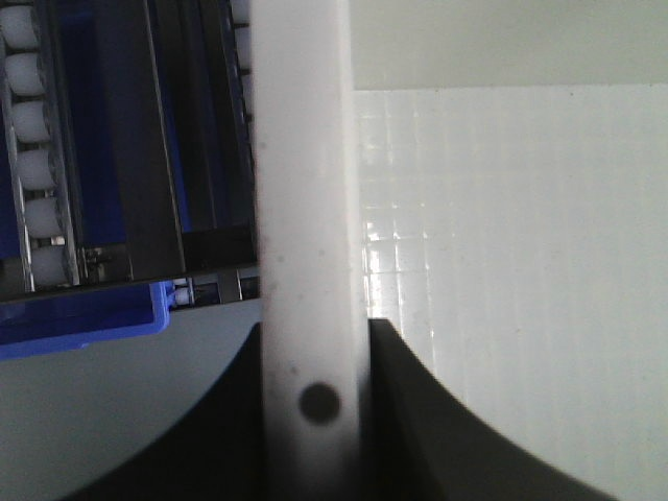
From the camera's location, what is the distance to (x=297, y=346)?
8.0cm

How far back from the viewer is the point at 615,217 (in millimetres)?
318

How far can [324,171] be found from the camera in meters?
0.083

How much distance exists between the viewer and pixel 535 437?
0.299 metres

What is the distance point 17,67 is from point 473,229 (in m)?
0.331

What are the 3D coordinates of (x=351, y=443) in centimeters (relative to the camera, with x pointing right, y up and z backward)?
(0.4, -3.3, -7.9)

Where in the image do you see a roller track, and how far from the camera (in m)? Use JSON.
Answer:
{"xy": [32, 156], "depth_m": 0.375}

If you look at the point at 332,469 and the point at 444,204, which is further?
the point at 444,204

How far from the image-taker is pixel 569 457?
0.300 meters

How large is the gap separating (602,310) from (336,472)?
0.286m

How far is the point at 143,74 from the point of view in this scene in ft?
1.243

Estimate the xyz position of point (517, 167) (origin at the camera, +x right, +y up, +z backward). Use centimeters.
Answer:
(11.7, 3.6, -31.2)

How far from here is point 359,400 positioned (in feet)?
0.267

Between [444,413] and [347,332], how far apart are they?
0.019m

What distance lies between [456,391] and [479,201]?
111 millimetres

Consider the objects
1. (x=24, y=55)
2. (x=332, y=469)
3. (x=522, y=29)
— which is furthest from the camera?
(x=24, y=55)

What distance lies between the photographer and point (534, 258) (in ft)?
1.017
